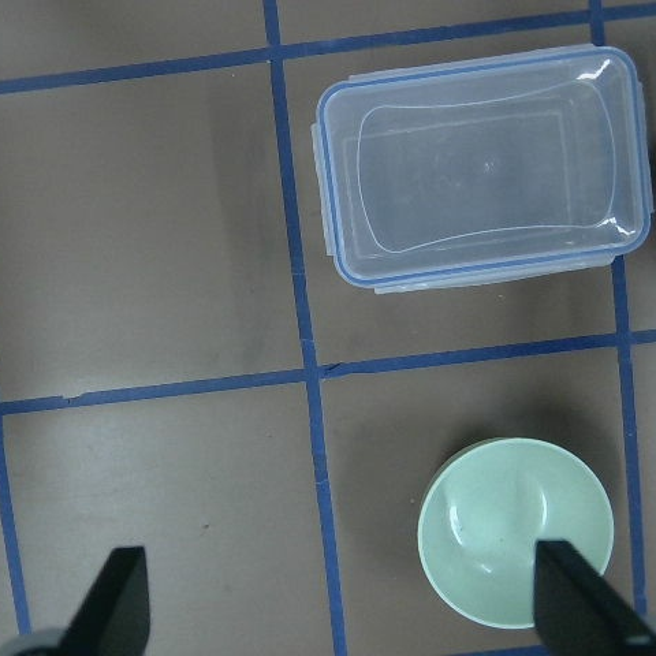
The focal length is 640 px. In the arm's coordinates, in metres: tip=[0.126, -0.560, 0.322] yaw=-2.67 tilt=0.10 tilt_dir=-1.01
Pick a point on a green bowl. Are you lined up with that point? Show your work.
Green bowl: at (510, 492)
Where the gripper would land: (311, 399)
Gap right in the image ≈ 0.150 m
Gap up in the image ≈ -0.073 m
Image right, in the arm's axes = (cos(yaw), sin(yaw)) = (cos(-2.67), sin(-2.67)) = (-0.891, -0.454)
Image up, in the arm's axes = (-sin(yaw), cos(yaw)) = (0.454, -0.891)
Move = gap right * image right + gap up * image up = 0.150 * (-0.891, -0.454) + (-0.073) * (0.454, -0.891) = (-0.167, -0.003) m
New position = tip + move = (0.126, -0.560) + (-0.167, -0.003) = (-0.041, -0.563) m
Distance to move = sqrt((-0.167)^2 + (-0.003)^2) = 0.167 m
Lined up (within 0.02 m)? 0.167 >= 0.02, so no
